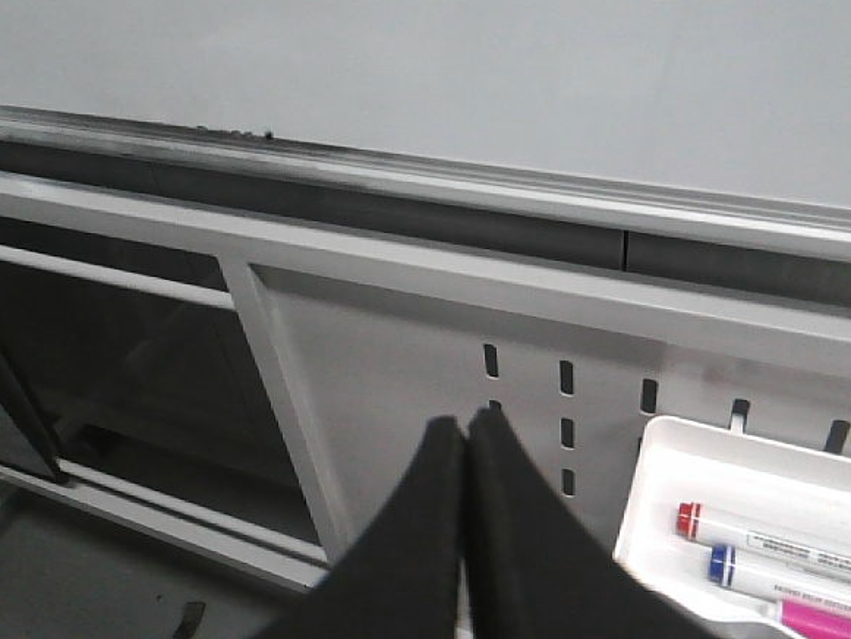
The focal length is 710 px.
**Is the marker pen seen at (705, 525) leftward or rightward of the gripper?**
Right

**Quick check: fingertips to the marker pen seen at (705, 525), along the approach axis, how far?**
15.8 cm

